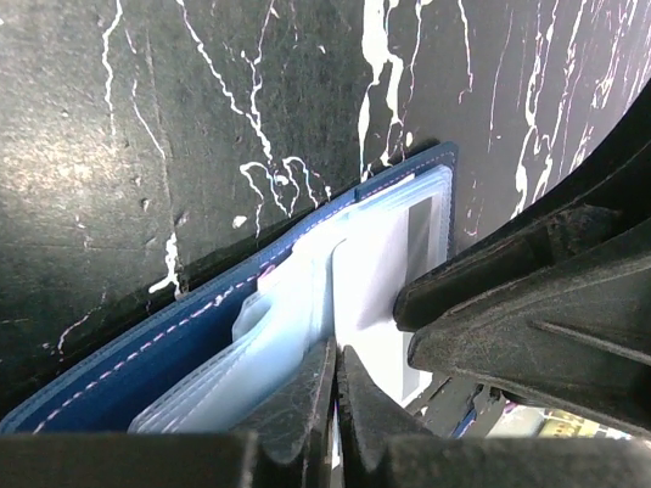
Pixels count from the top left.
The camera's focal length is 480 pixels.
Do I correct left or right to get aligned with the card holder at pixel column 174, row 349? Left, I think.
